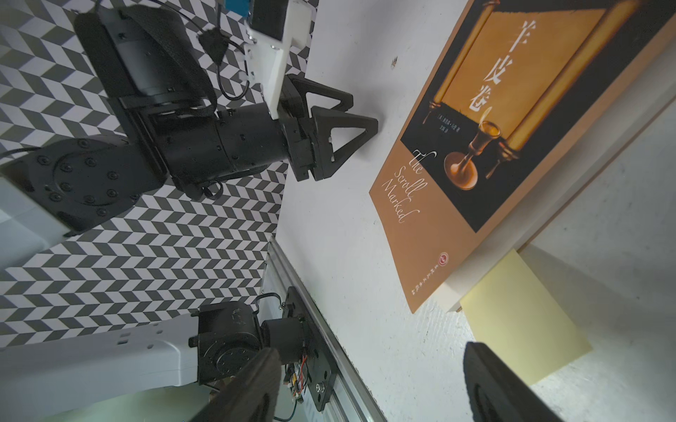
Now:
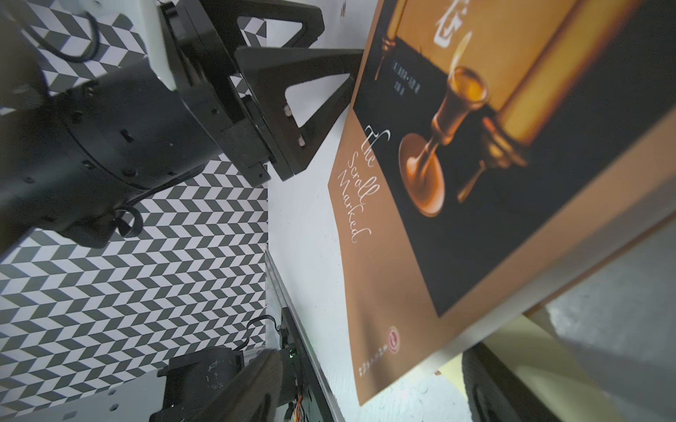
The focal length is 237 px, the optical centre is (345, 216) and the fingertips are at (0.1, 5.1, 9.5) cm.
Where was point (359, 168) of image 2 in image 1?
[406, 176]
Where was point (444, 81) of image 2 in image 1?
[476, 127]
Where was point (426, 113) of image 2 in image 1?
[464, 141]
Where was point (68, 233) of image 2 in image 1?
[186, 186]
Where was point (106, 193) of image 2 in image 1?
[217, 166]
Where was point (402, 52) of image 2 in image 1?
[446, 110]
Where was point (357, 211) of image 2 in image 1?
[404, 203]
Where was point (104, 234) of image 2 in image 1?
[200, 193]
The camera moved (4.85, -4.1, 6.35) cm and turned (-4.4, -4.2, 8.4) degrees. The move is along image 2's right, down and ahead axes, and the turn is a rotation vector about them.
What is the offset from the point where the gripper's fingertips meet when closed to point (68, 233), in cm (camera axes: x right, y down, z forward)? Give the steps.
Same point in image 1: (186, 186)
Lens distortion: small
Without the rotation = (186, 186) rotated by (4.4, 4.2, -8.4) degrees = (205, 191)
Disparity in x = 205 − 68 = 137 px
Pixels from centre = 205 − 345 = -140 px
Depth = (focal length × move right − pixels from centre × move ahead) / disparity = (237 × 4.85 − (-140) × 6.35) / 137 = (1149.45 − (-889)) / 137 = 2038.45 / 137 = 14.9 cm
Right of the camera = (x − centre x) × depth / focal length = (68 − 345) × 14.9 / 237 = -17.4 cm
Down from the camera = (y − centre y) × depth / focal length = (233 − 216) × 14.9 / 237 = 1.1 cm
From the fingertips = (right, down, depth) − fingertips = (-17.4, 1.1, 14.9) − (0.1, 5.1, 9.5) = (-17.5, -4.0, 5.4) cm
Between the fingers? no
